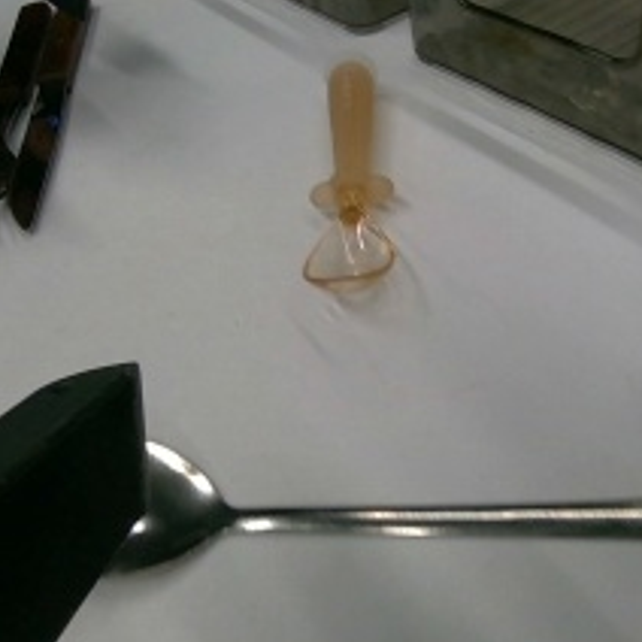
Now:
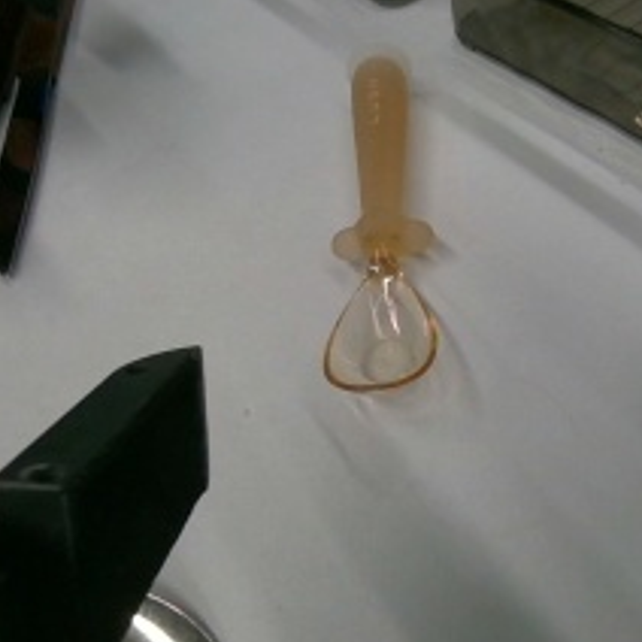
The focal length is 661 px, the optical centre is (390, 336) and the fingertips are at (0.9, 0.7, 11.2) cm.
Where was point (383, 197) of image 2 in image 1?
[352, 158]
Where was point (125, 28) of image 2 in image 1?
[136, 45]
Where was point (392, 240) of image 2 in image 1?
[359, 191]
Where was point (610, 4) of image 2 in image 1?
[534, 18]
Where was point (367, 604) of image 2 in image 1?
[336, 446]
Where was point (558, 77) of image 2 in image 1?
[497, 78]
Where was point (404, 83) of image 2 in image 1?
[371, 82]
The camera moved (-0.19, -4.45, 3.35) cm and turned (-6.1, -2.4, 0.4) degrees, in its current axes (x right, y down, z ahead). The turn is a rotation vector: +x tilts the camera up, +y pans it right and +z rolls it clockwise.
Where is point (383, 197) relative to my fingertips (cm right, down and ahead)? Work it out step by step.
Same point in image 1: (352, 158)
Lens distortion: small
Corrected for the turn = (352, 158) rotated by (6.1, 2.4, -0.4) degrees = (377, 81)
Parallax in y = 81 - 197 = -116 px
Pixels from centre = 81 - 336 = -255 px
Depth = (focal length × move down - pixels from centre × move ahead) / parallax = (661 × (-4.45) - (-255) × 3.35) / (-116) = (-2941.45 - (-854.25)) / (-116) = -2087.2 / (-116) = 18.0 cm
Right of the camera = (x - centre x) × depth / focal length = (383 - 390) × 18.0 / 661 = -0.2 cm
Down from the camera = (y - centre y) × depth / focal length = (197 - 336) × 18.0 / 661 = -3.8 cm
From the fingertips = (right, down, depth) - fingertips = (-0.2, -3.8, 18.0) - (0.9, 0.7, 11.2) = (-1.1, -4.5, 6.8) cm
Between the fingers? no
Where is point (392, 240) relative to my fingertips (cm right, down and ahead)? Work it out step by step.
Same point in image 1: (359, 191)
Lens distortion: small
Corrected for the turn = (359, 191) rotated by (6.1, 2.4, -0.4) degrees = (385, 116)
Parallax in y = 116 - 240 = -124 px
Pixels from centre = 116 - 336 = -220 px
Depth = (focal length × move down - pixels from centre × move ahead) / parallax = (661 × (-4.45) - (-220) × 3.35) / (-124) = (-2941.45 - (-737)) / (-124) = -2204.45 / (-124) = 17.8 cm
Right of the camera = (x - centre x) × depth / focal length = (392 - 390) × 17.8 / 661 = 0.1 cm
Down from the camera = (y - centre y) × depth / focal length = (240 - 336) × 17.8 / 661 = -2.6 cm
From the fingertips = (right, down, depth) - fingertips = (0.1, -2.6, 17.8) - (0.9, 0.7, 11.2) = (-0.8, -3.3, 6.6) cm
Between the fingers? no
